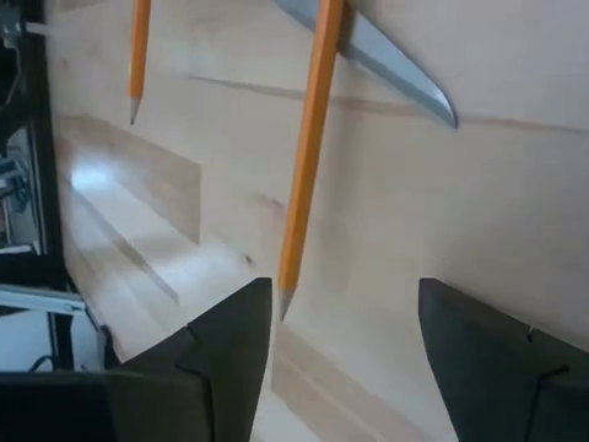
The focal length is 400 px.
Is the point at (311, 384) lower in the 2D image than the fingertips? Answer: Yes
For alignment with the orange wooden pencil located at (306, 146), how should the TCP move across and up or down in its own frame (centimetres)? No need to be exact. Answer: Left by 1 cm / up by 3 cm
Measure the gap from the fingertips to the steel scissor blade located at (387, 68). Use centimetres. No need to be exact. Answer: 6 cm
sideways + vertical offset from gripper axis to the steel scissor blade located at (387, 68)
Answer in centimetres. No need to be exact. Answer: Right by 1 cm / up by 6 cm
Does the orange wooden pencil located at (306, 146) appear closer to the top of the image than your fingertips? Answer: Yes
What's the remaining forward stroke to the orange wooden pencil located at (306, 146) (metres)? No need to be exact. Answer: 0.03 m
